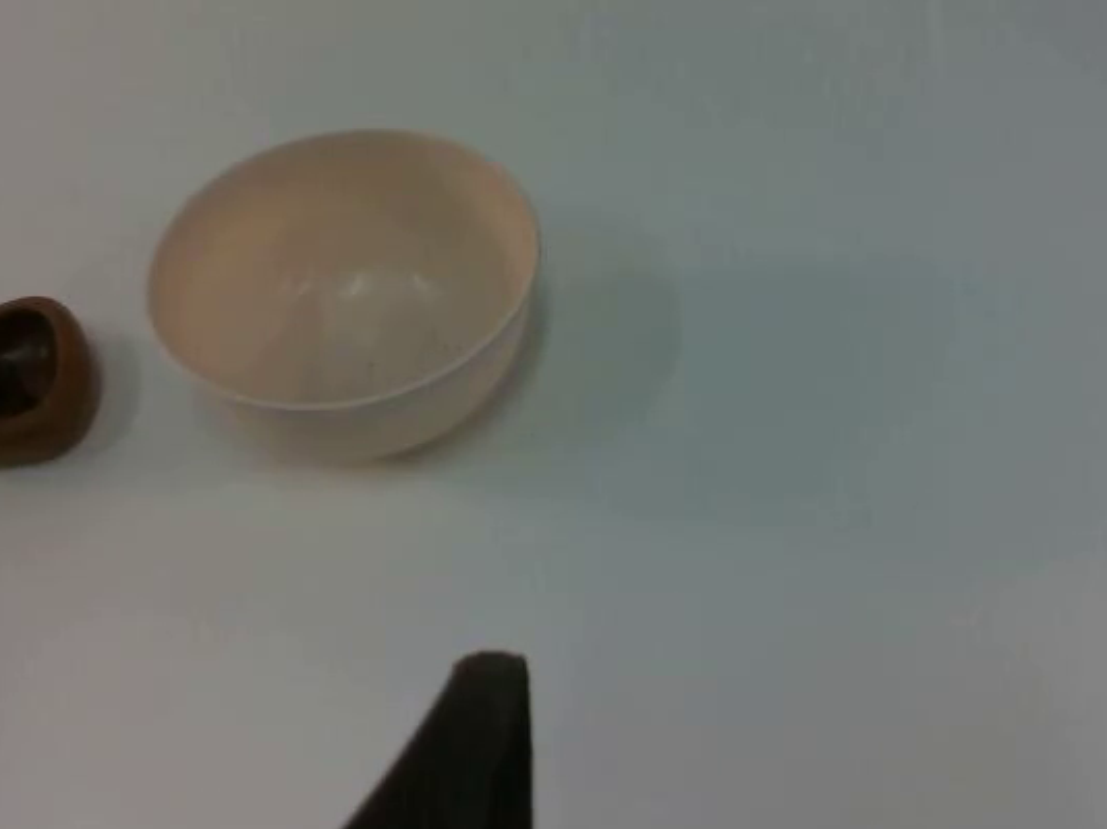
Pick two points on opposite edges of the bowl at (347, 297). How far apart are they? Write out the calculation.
Physical span ≈ 13.8 cm
Edges: (213, 179), (500, 381)
Span in the image = √((500 − 213)² + (381 − 179)²) = 351 px
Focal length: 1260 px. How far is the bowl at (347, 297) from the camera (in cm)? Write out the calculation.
Depth = focal length × physical span / span in the image = 1260 × 13.8 / 351 = 49.5 cm
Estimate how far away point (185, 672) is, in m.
0.435
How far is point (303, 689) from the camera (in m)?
0.427
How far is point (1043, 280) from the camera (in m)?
0.528
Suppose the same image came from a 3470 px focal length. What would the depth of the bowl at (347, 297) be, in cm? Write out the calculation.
Depth = focal length × physical span / span in the image = 3470 × 13.8 / 351 = 136.4 cm
